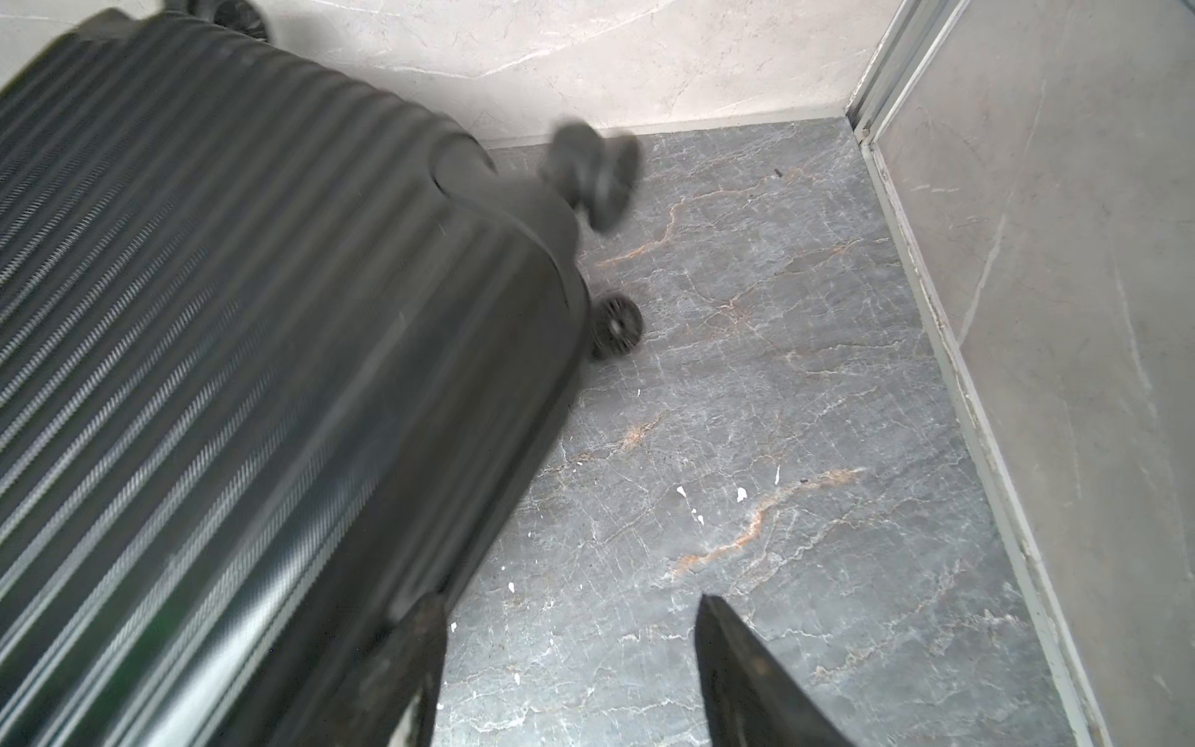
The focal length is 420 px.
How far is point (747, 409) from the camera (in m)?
0.36
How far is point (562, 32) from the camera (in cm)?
41.4
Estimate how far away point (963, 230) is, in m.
0.41
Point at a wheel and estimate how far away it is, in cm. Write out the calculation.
Pixel: (616, 312)
Endpoints: (617, 355), (619, 293)
Apparent span = √((619 − 617)² + (355 − 293)²) = 62 px
Physical span ≈ 5.9 cm
Depth = focal length × physical span ÷ apparent span = 420 × 5.9 ÷ 62 = 40.0 cm
